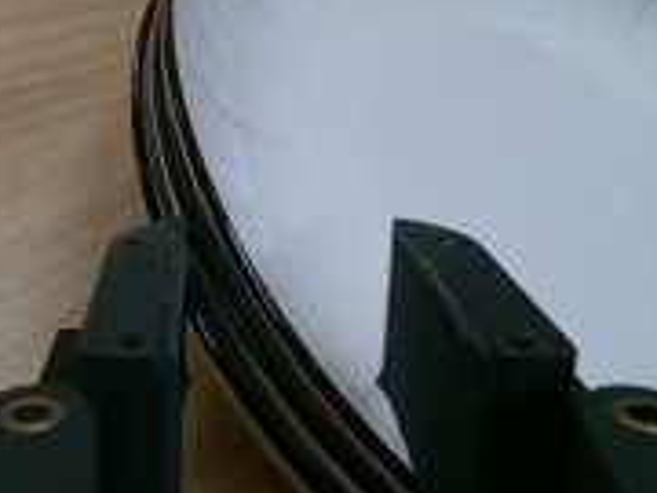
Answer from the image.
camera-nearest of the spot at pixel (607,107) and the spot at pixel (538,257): the spot at pixel (538,257)
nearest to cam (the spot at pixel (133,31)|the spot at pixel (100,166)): the spot at pixel (100,166)
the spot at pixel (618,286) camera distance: 0.179 meters
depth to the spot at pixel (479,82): 0.189 meters
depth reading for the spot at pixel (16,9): 0.166 meters
